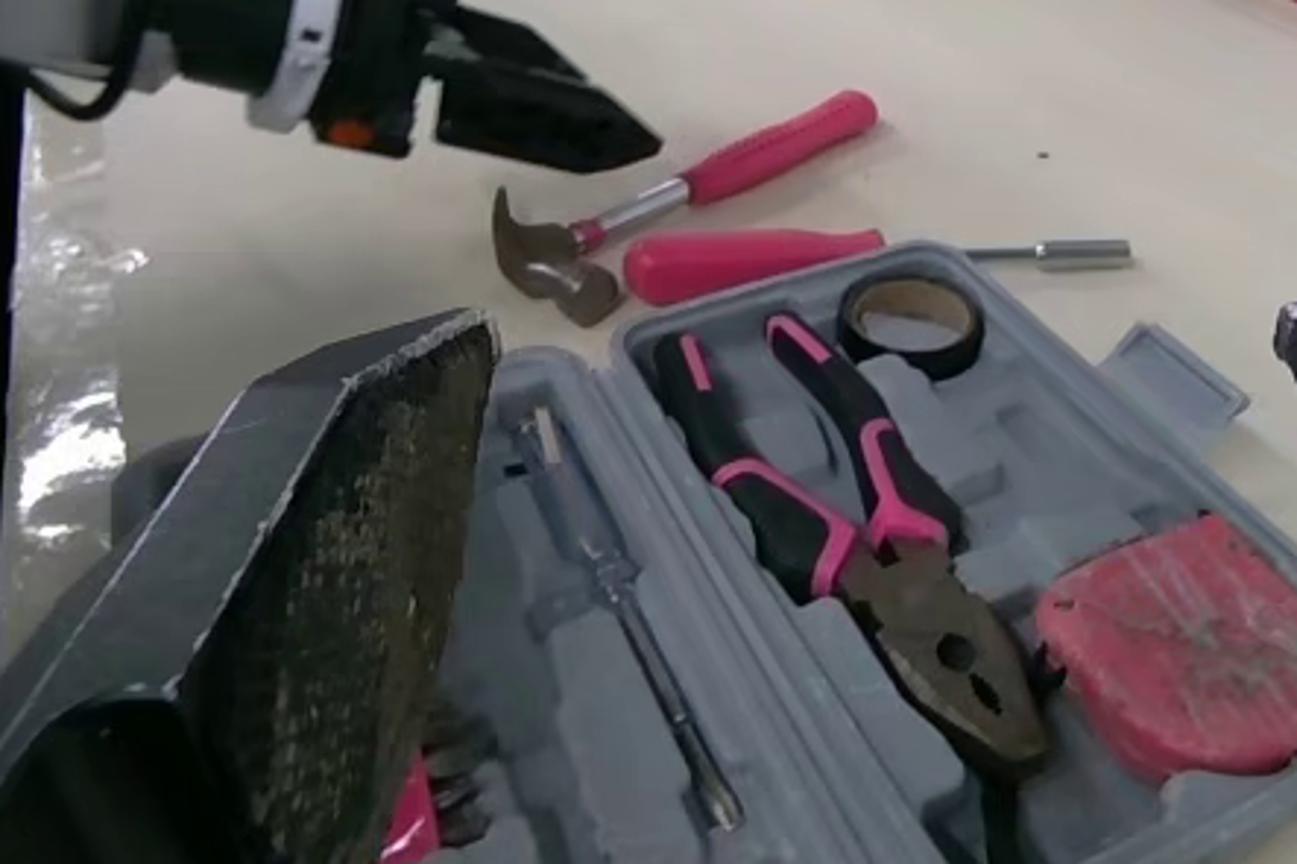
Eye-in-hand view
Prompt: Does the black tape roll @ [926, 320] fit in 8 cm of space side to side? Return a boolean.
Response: True

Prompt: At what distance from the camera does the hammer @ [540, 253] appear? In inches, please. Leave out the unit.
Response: 15.2

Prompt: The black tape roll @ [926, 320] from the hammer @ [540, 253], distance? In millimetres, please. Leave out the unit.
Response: 133

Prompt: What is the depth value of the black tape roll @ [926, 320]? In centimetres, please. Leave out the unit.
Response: 34.5

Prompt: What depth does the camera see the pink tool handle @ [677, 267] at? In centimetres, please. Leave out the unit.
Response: 36.6

